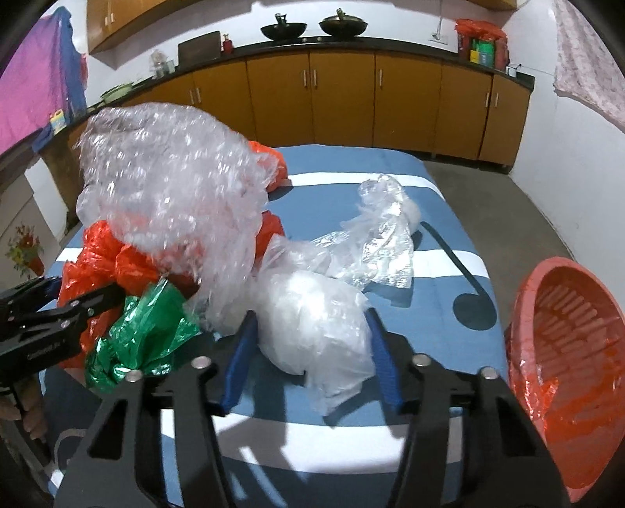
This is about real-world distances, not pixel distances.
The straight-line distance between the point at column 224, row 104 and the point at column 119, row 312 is 158.3 cm.
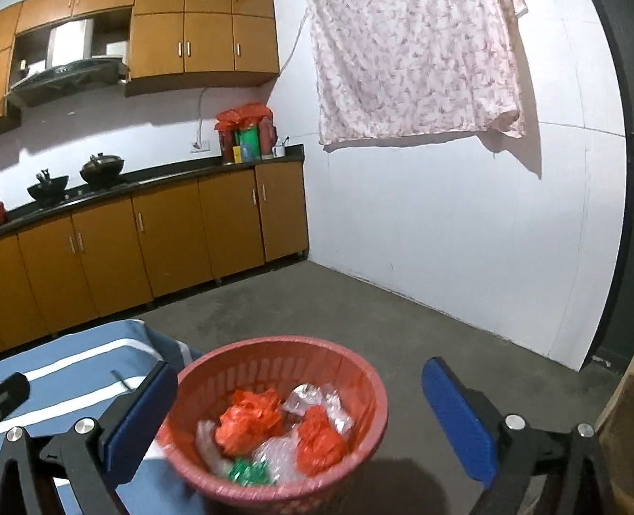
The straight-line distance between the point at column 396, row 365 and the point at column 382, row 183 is 92.3 cm.
